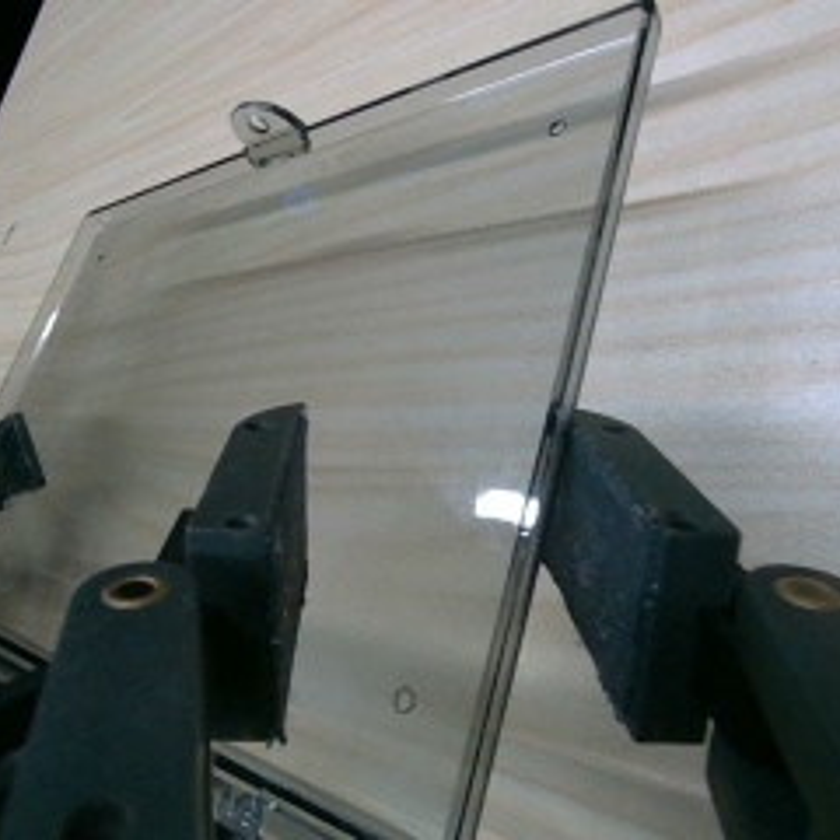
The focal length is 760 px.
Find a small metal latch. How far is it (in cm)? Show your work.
Location: (267, 127)
Opposite edges: (261, 104), (280, 160)
Span in the image = √((280 − 261)² + (160 − 104)²) = 59 px
Real span ≈ 1.7 cm
Distance from the camera = focal length × real span ÷ span in the image = 760 × 1.7 ÷ 59 = 21.9 cm
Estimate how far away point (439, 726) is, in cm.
13.4
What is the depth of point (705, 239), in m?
0.132
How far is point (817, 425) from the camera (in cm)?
11.0
